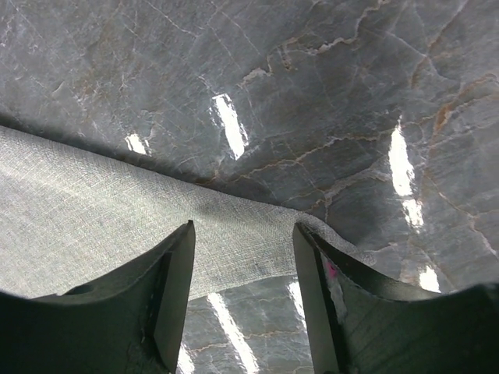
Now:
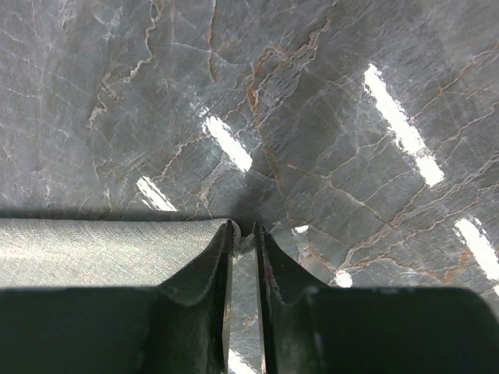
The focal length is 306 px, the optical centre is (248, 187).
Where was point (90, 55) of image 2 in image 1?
[284, 12]
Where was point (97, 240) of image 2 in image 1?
[184, 204]
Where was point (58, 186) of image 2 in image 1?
[166, 134]
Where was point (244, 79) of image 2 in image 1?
[445, 95]
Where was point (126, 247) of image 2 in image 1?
[209, 219]
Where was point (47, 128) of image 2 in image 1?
[187, 71]
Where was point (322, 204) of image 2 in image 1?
[452, 240]
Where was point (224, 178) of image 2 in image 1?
[363, 184]
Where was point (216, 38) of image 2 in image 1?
[440, 44]
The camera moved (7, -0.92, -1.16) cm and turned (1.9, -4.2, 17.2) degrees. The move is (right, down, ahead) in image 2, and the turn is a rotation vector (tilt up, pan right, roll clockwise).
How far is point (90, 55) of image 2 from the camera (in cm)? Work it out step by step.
In image 1: (284, 12)
Lens distortion: small
With the camera's turn undone = (284, 12) rotated by (-1.9, 4.2, -17.2) degrees = (254, 18)
Disparity in x = 254 − 90 = 164 px
Pixels from centre = 254 − 248 = 6 px
Depth = (focal length × move right − pixels from centre × move ahead) / disparity = (306 × 7 − 6 × (-1.16)) / 164 = (2142 − (-6.96)) / 164 = 2148.96 / 164 = 13.1 cm
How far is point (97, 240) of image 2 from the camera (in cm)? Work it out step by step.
In image 1: (184, 204)
Lens distortion: small
With the camera's turn undone = (184, 204) rotated by (-1.9, 4.2, -17.2) degrees = (216, 229)
Disparity in x = 216 − 97 = 119 px
Pixels from centre = 216 − 248 = -32 px
Depth = (focal length × move right − pixels from centre × move ahead) / disparity = (306 × 7 − (-32) × (-1.16)) / 119 = (2142 − 37.12) / 119 = 2104.88 / 119 = 17.7 cm
